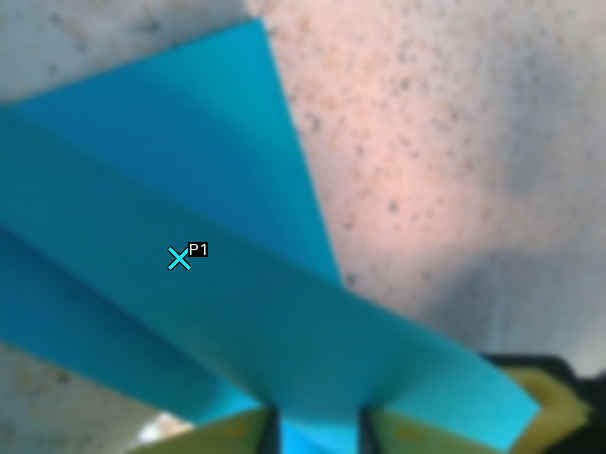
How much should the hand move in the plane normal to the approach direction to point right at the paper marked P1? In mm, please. 24 millimeters to the left and 41 millimeters up
